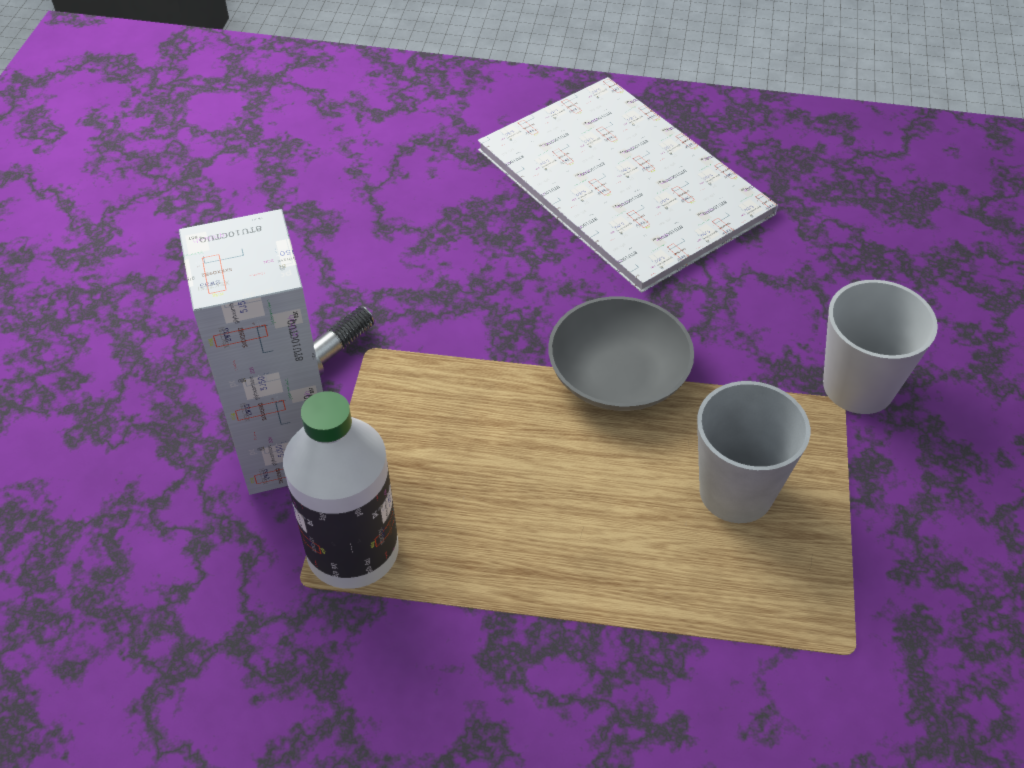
Estimate the distance between the camera and the bowl at <621, 353>.
A. 97 centimeters
B. 58 centimeters
=> A.
Distance from the surface at <666, 239> to the bottle at <341, 494>?
A. 43 centimeters
B. 122 centimeters
C. 72 centimeters
=> A.
What's the range from the camera to the surface at <886, 233>?
A. 426 centimeters
B. 53 centimeters
C. 106 centimeters
D. 213 centimeters
=> C.
what depth is the surface at <245, 212> at
A. 108 centimeters
B. 46 centimeters
C. 71 centimeters
=> A.
Now find how far the bowl at <621, 353> is from the cup at <874, 330>.
A. 20 centimeters
B. 13 centimeters
=> A.
What's the straight distance from the surface at <610, 93> over to the book at <627, 182>?
A. 13 centimeters
B. 25 centimeters
=> A.
does the cup at <874, 330> sit further than 40 centimeters away from the lens
A. Yes
B. No
=> A.
Checking: how far is the book at <627, 182> from my camera right now?
A. 109 centimeters
B. 166 centimeters
=> A.
